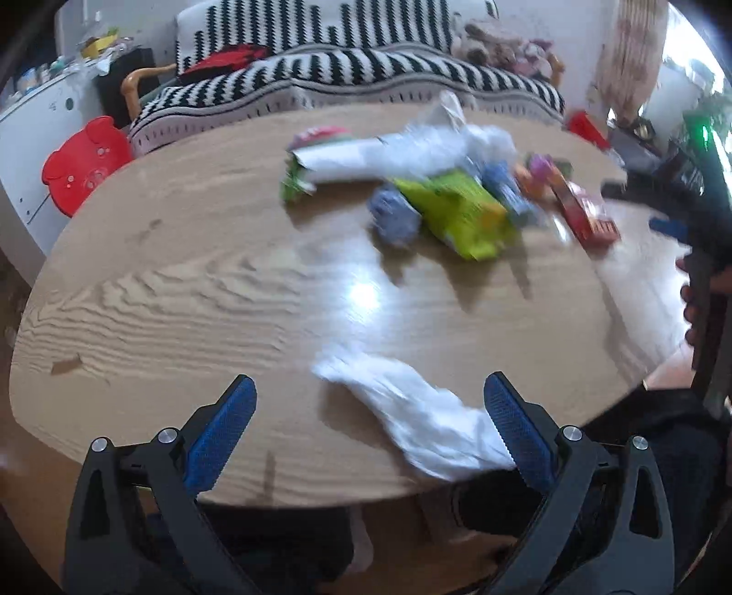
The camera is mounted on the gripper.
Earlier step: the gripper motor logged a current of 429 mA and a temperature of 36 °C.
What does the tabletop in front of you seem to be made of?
Wood, or something wood-grained
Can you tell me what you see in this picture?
Your two gripper fingers are over a round table with a crumpled white item near you and a pile of colorful wrappers and plastic farther back, in a room with patterned seating behind.
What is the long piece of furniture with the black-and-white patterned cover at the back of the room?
It looks like a sofa with a patterned throw over it.
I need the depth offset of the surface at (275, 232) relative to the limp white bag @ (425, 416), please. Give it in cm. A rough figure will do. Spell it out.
nine centimetres
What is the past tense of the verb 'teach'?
Taught
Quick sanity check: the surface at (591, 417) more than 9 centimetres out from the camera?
yes
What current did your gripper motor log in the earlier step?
It logged a current of 429 mA.
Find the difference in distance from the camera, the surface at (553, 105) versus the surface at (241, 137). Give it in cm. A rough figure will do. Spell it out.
thirty-eight centimetres
